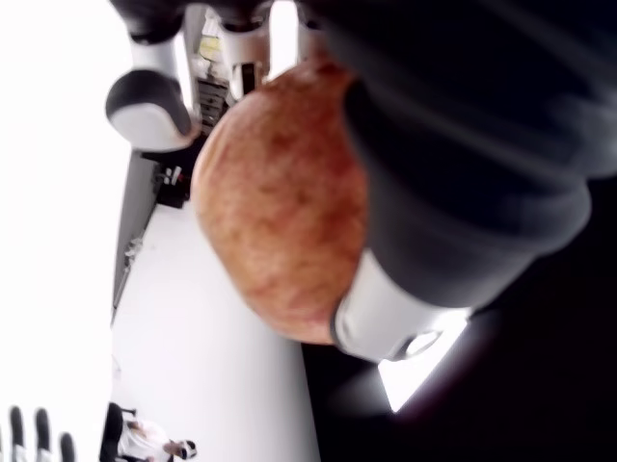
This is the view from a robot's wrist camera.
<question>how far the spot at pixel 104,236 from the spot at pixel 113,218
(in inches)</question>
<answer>About 1.6 in.</answer>
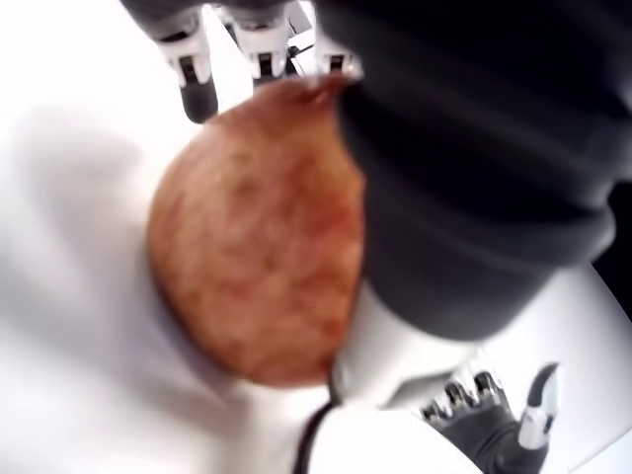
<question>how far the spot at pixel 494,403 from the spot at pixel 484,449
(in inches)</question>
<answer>About 1.4 in.</answer>
